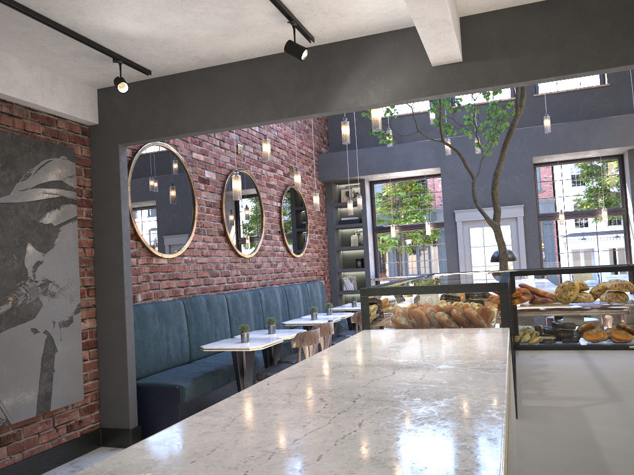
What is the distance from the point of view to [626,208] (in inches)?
363

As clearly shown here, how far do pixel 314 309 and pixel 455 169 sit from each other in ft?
14.0

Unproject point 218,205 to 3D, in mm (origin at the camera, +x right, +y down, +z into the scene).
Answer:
(-1197, -453, 6699)

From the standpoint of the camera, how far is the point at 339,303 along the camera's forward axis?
34.5ft

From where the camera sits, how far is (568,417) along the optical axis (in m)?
1.80

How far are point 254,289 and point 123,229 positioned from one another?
308cm

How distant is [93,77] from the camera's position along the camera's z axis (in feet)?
14.4

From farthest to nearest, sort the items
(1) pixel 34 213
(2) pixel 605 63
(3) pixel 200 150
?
(3) pixel 200 150 > (1) pixel 34 213 > (2) pixel 605 63

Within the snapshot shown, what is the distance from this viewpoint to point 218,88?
427 cm

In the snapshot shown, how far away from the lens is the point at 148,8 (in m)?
3.31

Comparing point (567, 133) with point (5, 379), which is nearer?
point (5, 379)

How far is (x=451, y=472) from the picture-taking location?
2.00 feet

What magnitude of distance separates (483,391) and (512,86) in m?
3.11

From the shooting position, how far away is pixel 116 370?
14.9 ft

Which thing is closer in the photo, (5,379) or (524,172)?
(5,379)

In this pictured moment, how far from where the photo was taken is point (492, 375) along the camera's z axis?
110 cm

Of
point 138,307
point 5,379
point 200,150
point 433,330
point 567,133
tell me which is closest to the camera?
point 433,330

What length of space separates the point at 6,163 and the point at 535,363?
3623mm

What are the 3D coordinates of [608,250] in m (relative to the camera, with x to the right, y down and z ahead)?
(4.96, 0.13, 9.33)

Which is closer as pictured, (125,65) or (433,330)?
(433,330)

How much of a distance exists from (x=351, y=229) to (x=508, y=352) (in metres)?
9.49

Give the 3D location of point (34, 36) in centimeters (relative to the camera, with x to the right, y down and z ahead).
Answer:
(-185, -136, 360)

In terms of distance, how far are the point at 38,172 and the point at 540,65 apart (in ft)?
11.8
